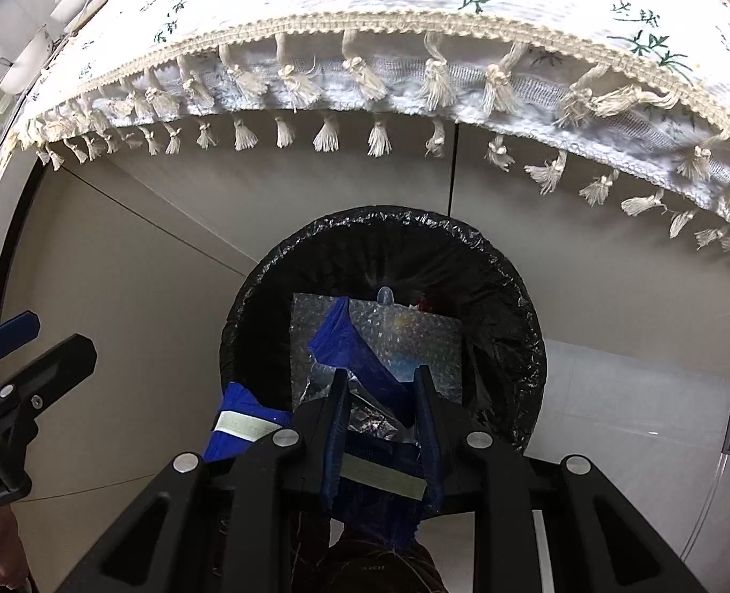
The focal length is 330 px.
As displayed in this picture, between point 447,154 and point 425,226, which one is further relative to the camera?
point 425,226

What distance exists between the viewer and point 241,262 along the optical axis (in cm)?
70.4

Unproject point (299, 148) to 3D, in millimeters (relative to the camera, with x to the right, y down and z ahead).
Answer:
(-52, -113, 231)

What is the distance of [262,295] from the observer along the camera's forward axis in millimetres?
304

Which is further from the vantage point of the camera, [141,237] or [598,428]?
[598,428]

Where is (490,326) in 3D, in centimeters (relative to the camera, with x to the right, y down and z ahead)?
(12.3, 3.0, 30.8)

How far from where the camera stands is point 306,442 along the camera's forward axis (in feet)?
0.257

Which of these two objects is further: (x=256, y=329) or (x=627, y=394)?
(x=627, y=394)

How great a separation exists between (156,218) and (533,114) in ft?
1.709

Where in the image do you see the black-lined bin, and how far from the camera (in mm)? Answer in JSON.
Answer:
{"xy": [510, 290], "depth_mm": 253}

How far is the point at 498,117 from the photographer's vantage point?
4.58 inches

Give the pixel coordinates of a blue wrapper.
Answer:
(350, 346)

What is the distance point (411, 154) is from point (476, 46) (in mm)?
122

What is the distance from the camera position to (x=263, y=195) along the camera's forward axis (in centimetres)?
34.8

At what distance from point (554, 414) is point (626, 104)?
2.885 feet

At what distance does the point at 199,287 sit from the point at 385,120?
554 mm

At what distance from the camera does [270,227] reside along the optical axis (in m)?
0.464

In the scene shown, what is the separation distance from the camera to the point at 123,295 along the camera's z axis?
407 mm

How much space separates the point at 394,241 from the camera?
317mm
